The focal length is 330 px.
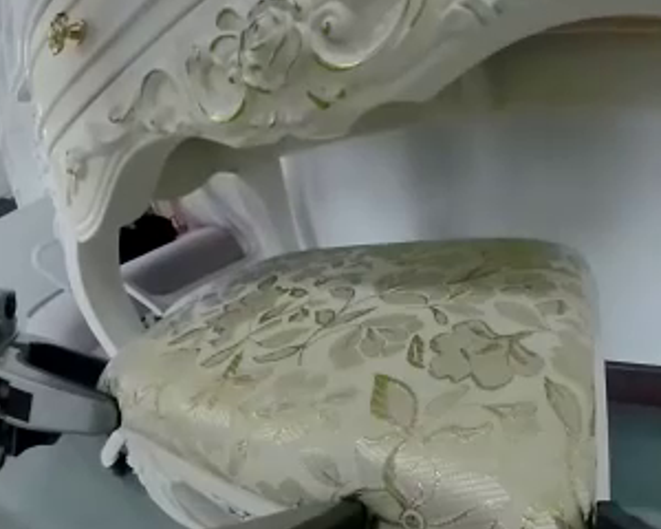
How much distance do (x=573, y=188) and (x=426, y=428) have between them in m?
0.48

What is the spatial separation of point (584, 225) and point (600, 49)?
0.26 metres

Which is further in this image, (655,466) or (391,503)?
(655,466)

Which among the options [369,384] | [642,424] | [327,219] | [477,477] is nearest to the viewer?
[477,477]

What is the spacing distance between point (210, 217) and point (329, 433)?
0.77 meters

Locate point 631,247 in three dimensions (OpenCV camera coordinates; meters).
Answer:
(0.434, -0.050, 0.363)

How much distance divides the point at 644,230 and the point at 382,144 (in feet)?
1.50

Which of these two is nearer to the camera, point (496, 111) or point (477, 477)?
point (477, 477)

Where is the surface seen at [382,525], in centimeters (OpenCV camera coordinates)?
(1.0, 7.9, 8.2)

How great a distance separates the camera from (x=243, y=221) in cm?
76.4

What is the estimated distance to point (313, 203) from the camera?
0.75 meters

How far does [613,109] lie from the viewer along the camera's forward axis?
1.085 ft

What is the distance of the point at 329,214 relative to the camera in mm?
733

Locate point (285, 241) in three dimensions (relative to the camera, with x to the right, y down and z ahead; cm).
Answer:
(-9.6, -5.0, 76.1)

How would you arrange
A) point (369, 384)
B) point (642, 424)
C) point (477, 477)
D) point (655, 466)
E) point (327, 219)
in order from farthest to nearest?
point (327, 219) > point (642, 424) > point (655, 466) > point (369, 384) > point (477, 477)

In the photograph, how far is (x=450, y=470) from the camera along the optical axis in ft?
0.25

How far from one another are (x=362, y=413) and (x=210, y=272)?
69.3cm

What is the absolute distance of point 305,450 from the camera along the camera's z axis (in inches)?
4.01

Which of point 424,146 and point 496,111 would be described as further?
point 424,146

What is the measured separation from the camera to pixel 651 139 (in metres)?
0.31

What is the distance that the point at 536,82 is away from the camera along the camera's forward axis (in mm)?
390

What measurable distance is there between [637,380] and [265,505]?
2.107 ft

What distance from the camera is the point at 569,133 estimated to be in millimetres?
383
